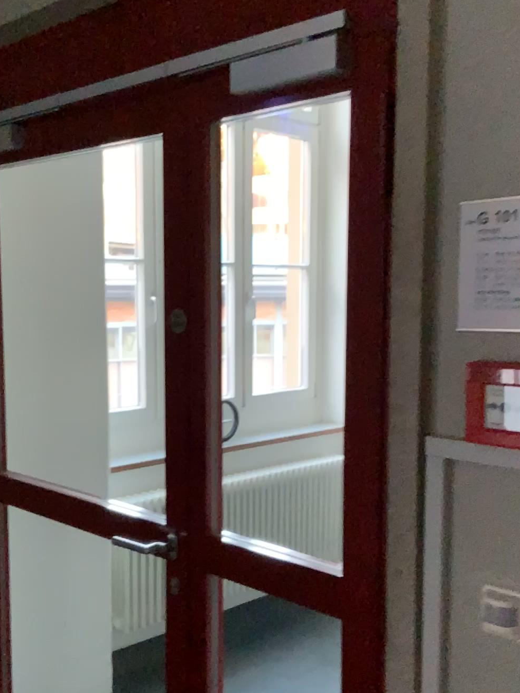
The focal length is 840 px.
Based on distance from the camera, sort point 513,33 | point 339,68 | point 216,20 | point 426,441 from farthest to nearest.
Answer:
point 216,20
point 339,68
point 426,441
point 513,33

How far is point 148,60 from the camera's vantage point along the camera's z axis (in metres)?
2.04

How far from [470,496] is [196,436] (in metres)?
0.74

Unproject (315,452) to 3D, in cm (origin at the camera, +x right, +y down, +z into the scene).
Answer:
(31, 60, 470)

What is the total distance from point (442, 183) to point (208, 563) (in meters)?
1.02

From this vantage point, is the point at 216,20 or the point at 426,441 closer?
the point at 426,441

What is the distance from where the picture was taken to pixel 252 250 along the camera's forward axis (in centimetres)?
475

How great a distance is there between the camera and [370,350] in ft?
5.34

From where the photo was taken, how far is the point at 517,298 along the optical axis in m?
1.36

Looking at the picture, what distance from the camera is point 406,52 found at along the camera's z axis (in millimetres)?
1457

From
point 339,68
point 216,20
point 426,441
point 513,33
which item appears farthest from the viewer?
point 216,20

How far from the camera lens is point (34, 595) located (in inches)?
123

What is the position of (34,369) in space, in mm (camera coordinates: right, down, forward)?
(-843, 87, 3105)

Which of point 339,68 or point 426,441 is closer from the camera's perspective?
point 426,441

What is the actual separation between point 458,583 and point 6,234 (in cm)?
211

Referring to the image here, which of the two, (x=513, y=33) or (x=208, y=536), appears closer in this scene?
(x=513, y=33)

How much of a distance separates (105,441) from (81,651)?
0.86m

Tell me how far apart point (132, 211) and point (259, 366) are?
3.95 feet

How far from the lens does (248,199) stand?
15.6 feet

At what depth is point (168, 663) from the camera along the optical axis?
2.07 metres

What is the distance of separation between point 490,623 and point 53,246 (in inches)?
88.2

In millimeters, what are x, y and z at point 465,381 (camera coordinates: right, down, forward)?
(344, 59, 1415)

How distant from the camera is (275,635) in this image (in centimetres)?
395
